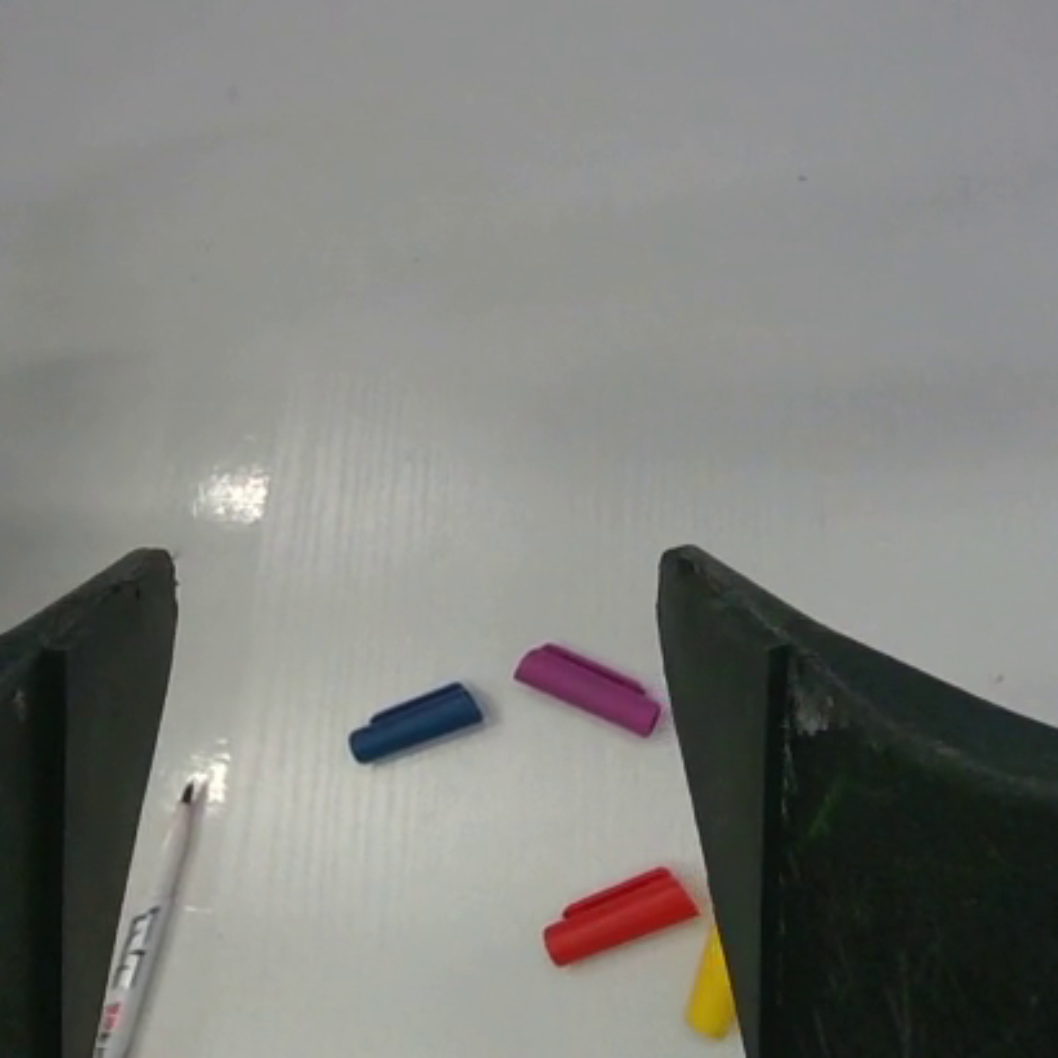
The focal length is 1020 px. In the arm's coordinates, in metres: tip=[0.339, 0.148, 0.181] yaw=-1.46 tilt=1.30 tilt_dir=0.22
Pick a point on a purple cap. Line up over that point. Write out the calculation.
Purple cap: at (550, 669)
Where the gripper would land: (622, 715)
Offset right in the picture ≈ -0.020 m
Offset up in the picture ≈ 0.014 m
Picture right, in the arm's axes = (cos(yaw), sin(yaw)) = (cos(-1.46), sin(-1.46)) = (0.111, -0.994)
Picture up, in the arm's axes = (-sin(yaw), cos(yaw)) = (0.994, 0.111)
Move = offset right × picture right + offset up × picture up = -0.020 × (0.111, -0.994) + 0.014 × (0.994, 0.111) = (0.012, 0.021) m
New position = tip + move = (0.339, 0.148) + (0.012, 0.021) = (0.351, 0.169) m
Distance to move = √(0.012² + 0.021²) = 0.024 m
Lined up to begin with (within 0.02 m)? 0.024 ≥ 0.02, so no
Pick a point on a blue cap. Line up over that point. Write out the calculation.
Blue cap: at (447, 708)
Where the gripper would land: (622, 715)
Offset right in the picture ≈ -0.052 m
Offset up in the picture ≈ 0.005 m
Picture right, in the arm's axes = (cos(yaw), sin(yaw)) = (cos(-1.46), sin(-1.46)) = (0.111, -0.994)
Picture up, in the arm's axes = (-sin(yaw), cos(yaw)) = (0.994, 0.111)
Move = offset right × picture right + offset up × picture up = -0.052 × (0.111, -0.994) + 0.005 × (0.994, 0.111) = (-0.001, 0.052) m
New position = tip + move = (0.339, 0.148) + (-0.001, 0.052) = (0.338, 0.200) m
Distance to move = √((-0.001)² + 0.052²) = 0.052 m
Lined up to begin with (within 0.02 m)? 0.052 ≥ 0.02, so no
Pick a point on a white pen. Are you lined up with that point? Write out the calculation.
White pen: at (127, 992)
Where the gripper would land: (622, 715)
Offset right in the picture ≈ -0.159 m
Offset up in the picture ≈ -0.076 m
Picture right, in the arm's axes = (cos(yaw), sin(yaw)) = (cos(-1.46), sin(-1.46)) = (0.111, -0.994)
Picture up, in the arm's axes = (-sin(yaw), cos(yaw)) = (0.994, 0.111)
Move = offset right × picture right + offset up × picture up = -0.159 × (0.111, -0.994) + (-0.076) × (0.994, 0.111) = (-0.093, 0.150) m
New position = tip + move = (0.339, 0.148) + (-0.093, 0.150) = (0.246, 0.298) m
Distance to move = √((-0.093)² + 0.150²) = 0.176 m
Lined up (within 0.02 m)? 0.176 ≥ 0.02, so no
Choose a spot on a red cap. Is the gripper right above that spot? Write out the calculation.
Red cap: at (648, 901)
Where the gripper would land: (622, 715)
Offset right in the picture ≈ 0.004 m
Offset up in the picture ≈ -0.049 m
Picture right, in the arm's axes = (cos(yaw), sin(yaw)) = (cos(-1.46), sin(-1.46)) = (0.111, -0.994)
Picture up, in the arm's axes = (-sin(yaw), cos(yaw)) = (0.994, 0.111)
Move = offset right × picture right + offset up × picture up = 0.004 × (0.111, -0.994) + (-0.049) × (0.994, 0.111) = (-0.048, -0.009) m
New position = tip + move = (0.339, 0.148) + (-0.048, -0.009) = (0.291, 0.139) m
Distance to move = √((-0.048)² + (-0.009)²) = 0.049 m
Lined up (within 0.02 m)? 0.049 ≥ 0.02, so no
